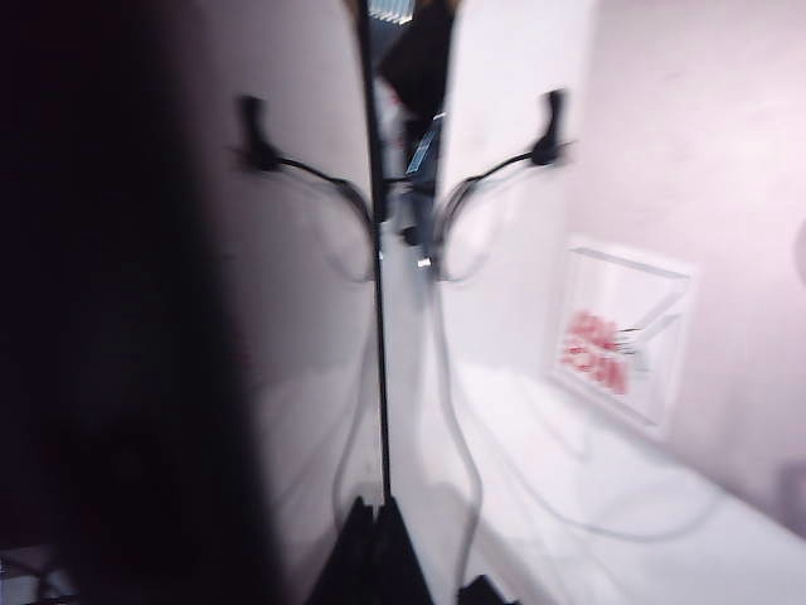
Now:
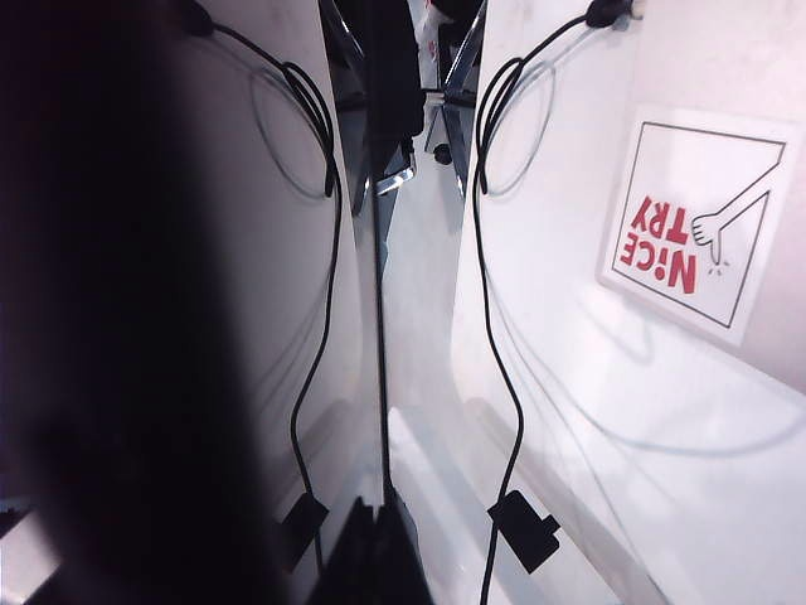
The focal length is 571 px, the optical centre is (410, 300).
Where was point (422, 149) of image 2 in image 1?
[392, 231]
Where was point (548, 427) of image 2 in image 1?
[508, 512]
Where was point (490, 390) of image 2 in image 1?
[457, 475]
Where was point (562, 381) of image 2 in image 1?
[519, 468]
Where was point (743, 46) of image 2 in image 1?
[651, 197]
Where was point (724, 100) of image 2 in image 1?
[639, 238]
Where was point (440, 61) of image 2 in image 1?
[407, 152]
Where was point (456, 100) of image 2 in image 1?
[421, 189]
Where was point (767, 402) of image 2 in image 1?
[688, 491]
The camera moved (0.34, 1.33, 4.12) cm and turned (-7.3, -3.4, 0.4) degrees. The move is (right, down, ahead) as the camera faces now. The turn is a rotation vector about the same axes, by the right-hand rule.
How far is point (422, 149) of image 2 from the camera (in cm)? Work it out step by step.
In image 1: (392, 231)
Lens distortion: small
Without the rotation = (392, 231) rotated by (7.3, 3.4, -0.4) degrees = (425, 156)
Shift in y = 156 - 149 = 7 px, too small to triangulate
Estimated depth ≈ 244.1 cm
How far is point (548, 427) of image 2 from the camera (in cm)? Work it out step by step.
In image 1: (508, 512)
Lens distortion: small
Without the rotation = (508, 512) rotated by (7.3, 3.4, -0.4) degrees = (540, 434)
Shift in x = 540 - 548 = -8 px, too small to triangulate
Estimated depth ≈ 40.4 cm
